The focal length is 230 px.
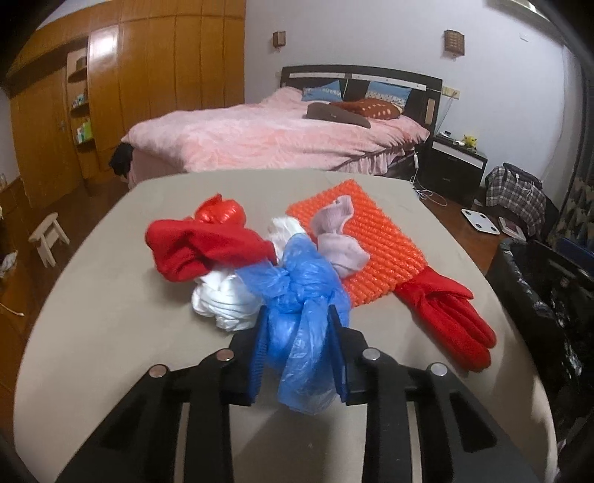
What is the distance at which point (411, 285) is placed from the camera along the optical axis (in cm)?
19.2

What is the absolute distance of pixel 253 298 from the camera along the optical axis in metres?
0.145

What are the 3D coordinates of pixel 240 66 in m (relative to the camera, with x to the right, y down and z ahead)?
(-0.856, -2.839, 2.515)

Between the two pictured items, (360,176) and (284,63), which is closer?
(360,176)

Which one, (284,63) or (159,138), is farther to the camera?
(284,63)

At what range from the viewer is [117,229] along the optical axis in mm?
270

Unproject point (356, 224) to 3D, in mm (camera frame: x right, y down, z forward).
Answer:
(60, -29, 226)

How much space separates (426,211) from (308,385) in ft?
1.127

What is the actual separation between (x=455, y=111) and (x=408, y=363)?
2282 millimetres

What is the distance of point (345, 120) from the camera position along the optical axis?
0.943 m

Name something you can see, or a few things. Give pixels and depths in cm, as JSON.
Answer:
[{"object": "knotted blue plastic bag", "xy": [301, 294], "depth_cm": 11.9}, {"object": "red cloth", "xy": [201, 249], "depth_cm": 14.7}, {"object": "red glove", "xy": [449, 312], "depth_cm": 16.4}, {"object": "orange bumpy sheet", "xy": [375, 242], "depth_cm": 21.0}]

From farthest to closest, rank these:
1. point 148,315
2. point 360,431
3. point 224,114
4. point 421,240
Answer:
1. point 224,114
2. point 421,240
3. point 148,315
4. point 360,431

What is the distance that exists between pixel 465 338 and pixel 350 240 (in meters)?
0.131

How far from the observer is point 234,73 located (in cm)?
252.3

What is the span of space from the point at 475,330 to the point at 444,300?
0.144ft

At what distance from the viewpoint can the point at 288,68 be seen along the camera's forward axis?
7.176ft

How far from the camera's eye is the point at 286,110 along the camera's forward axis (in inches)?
54.33

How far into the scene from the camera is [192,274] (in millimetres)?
151
